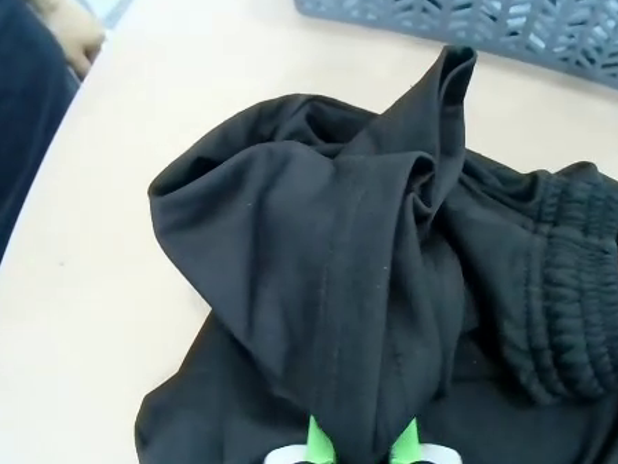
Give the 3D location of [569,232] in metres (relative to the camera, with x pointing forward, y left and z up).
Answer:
(0.159, -0.091, 0.001)

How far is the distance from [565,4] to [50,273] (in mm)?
338

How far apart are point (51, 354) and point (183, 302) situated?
87mm

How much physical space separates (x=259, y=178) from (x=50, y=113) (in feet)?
1.140

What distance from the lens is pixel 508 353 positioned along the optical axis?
0.497 ft

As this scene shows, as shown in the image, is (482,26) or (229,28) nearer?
(482,26)

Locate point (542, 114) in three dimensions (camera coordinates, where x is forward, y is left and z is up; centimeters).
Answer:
(27.7, -14.2, 7.3)

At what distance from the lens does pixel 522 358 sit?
0.151 metres

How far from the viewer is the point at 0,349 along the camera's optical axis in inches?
10.13

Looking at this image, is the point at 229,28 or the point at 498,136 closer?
the point at 498,136

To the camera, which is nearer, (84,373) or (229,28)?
(84,373)

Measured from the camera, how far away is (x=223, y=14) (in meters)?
0.329

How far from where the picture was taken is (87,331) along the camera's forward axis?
0.256m

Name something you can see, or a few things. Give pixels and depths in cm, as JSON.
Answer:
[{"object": "gathered elastic waistband", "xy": [578, 282], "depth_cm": 15.0}]

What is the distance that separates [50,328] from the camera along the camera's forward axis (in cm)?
25.9

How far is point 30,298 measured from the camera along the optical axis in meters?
0.267

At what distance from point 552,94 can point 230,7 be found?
228mm

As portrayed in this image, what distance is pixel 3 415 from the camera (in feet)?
0.796
